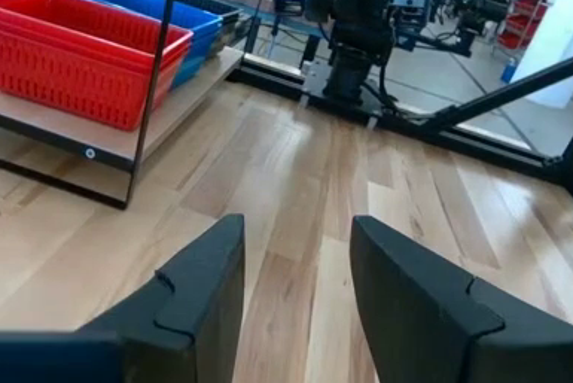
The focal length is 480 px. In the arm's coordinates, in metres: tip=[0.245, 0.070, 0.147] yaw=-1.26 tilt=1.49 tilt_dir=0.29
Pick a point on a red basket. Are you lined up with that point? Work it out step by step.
Red basket: at (69, 46)
Where the gripper would land, going straight down: below the picture
Gap right in the picture: about -0.151 m
Gap up in the picture: about 0.282 m
Picture right, in the arm's axes = (cos(yaw), sin(yaw)) = (cos(-1.26), sin(-1.26)) = (0.306, -0.952)
Picture up, in the arm's axes = (-sin(yaw), cos(yaw)) = (0.952, 0.306)
Move = gap right * picture right + gap up * picture up = -0.151 * (0.306, -0.952) + 0.282 * (0.952, 0.306) = (0.222, 0.230) m
Target = tip + move = (0.245, 0.070) + (0.222, 0.230) = (0.467, 0.300) m
Length of the move = sqrt(0.222^2 + 0.230^2) = 0.320 m
Lined up (within 0.02 m)? 0.320 >= 0.02, so no
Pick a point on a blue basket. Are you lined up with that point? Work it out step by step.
Blue basket: at (204, 30)
Where the gripper would land, going straight down: below the picture
Gap right in the picture: about -0.062 m
Gap up in the picture: about 0.420 m
Picture right, in the arm's axes = (cos(yaw), sin(yaw)) = (cos(-1.26), sin(-1.26)) = (0.306, -0.952)
Picture up, in the arm's axes = (-sin(yaw), cos(yaw)) = (0.952, 0.306)
Move = gap right * picture right + gap up * picture up = -0.062 * (0.306, -0.952) + 0.420 * (0.952, 0.306) = (0.381, 0.188) m
Target = tip + move = (0.245, 0.070) + (0.381, 0.188) = (0.626, 0.258) m
Length of the move = sqrt(0.381^2 + 0.188^2) = 0.425 m
Lined up (within 0.02 m)? 0.425 >= 0.02, so no
